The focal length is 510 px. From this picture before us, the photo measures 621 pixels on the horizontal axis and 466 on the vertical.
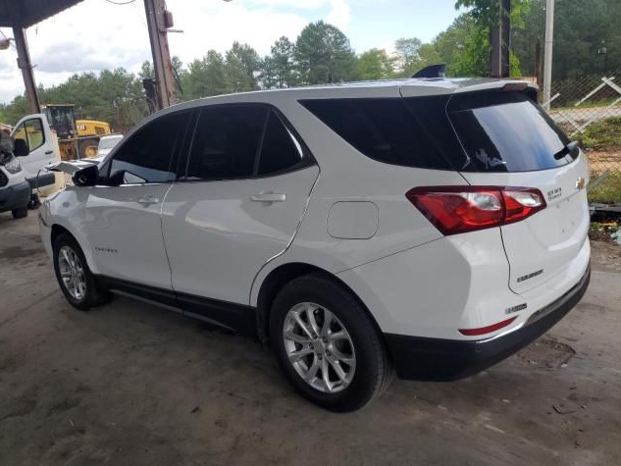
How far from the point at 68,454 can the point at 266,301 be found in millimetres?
1292

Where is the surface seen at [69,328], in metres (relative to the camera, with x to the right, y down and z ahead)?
(-2.04, 0.80, 4.34)

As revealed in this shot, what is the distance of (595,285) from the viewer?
14.3 feet

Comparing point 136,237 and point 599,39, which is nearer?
point 136,237

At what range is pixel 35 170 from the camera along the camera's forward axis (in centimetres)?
1093

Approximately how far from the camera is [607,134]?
48.9ft

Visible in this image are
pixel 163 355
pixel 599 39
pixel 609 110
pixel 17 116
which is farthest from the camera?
pixel 17 116

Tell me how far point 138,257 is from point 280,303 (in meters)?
1.46

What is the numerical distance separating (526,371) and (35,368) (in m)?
3.32

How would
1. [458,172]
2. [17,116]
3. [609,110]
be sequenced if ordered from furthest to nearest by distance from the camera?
[17,116] → [609,110] → [458,172]

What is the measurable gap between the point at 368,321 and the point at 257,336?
91 cm

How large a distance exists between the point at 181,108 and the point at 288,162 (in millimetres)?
1182

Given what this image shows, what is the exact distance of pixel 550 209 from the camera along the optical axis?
2.44m

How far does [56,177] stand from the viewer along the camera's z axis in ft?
38.6

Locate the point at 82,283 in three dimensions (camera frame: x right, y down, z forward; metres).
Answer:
(-2.03, 0.45, 4.59)

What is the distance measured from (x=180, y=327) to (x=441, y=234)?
2.69m

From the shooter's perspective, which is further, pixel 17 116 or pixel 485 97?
pixel 17 116

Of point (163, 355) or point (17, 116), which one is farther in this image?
point (17, 116)

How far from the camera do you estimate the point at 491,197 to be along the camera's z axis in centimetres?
219

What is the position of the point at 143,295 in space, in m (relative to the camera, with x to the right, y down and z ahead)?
(-1.26, 0.47, 3.89)

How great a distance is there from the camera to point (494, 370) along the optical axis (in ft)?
10.4

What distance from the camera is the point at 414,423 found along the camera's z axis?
2724 millimetres

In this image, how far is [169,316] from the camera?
446 centimetres
